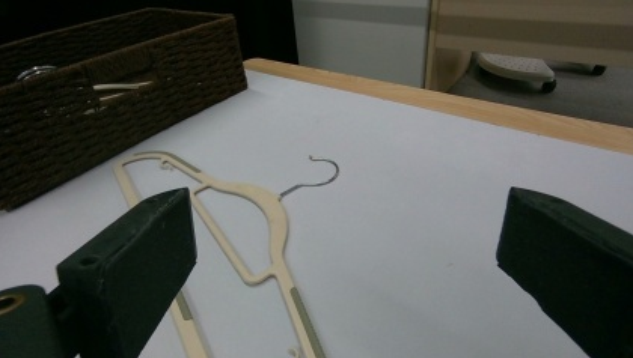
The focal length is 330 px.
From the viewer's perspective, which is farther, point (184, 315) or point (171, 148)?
point (171, 148)

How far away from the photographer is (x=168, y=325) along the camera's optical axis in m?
0.241

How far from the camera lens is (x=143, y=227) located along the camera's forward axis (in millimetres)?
69

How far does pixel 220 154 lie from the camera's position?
1.364 feet

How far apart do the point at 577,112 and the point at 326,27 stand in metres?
1.234

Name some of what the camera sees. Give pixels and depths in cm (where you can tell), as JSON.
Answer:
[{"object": "basket", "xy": [110, 89], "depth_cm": 41.3}, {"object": "hanger", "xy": [253, 217]}]

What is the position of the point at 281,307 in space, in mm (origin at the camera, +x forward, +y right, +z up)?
(242, -26, -95)

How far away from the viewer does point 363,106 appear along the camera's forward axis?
47.0 centimetres

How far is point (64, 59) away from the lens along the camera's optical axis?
1.839ft

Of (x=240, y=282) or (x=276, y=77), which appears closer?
(x=240, y=282)

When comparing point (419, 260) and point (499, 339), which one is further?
point (419, 260)

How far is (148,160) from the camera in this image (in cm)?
42.5

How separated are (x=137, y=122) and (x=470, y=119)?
1.435 ft

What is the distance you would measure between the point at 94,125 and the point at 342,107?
32.4cm

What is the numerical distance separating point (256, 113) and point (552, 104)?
1607 mm

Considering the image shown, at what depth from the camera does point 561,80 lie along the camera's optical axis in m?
1.693

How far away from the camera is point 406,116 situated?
1.423 feet

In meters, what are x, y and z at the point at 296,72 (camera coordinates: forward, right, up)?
(0.638, -0.040, 0.207)
